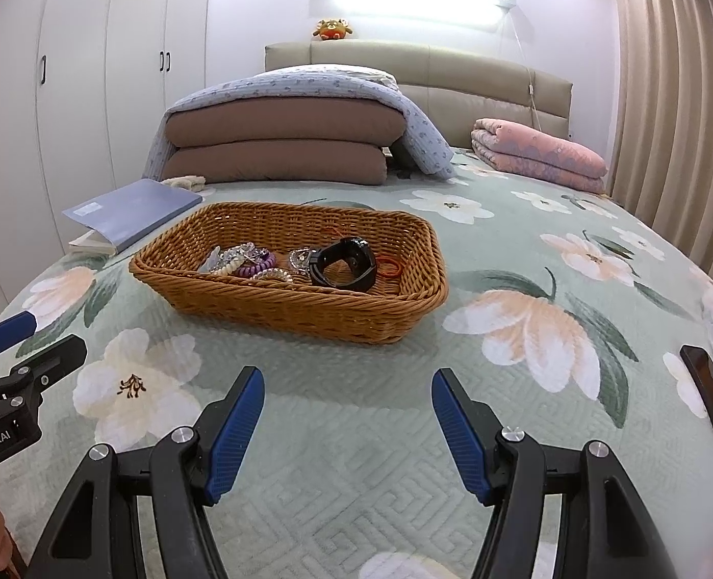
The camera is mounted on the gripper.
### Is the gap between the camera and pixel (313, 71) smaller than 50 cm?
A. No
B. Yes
A.

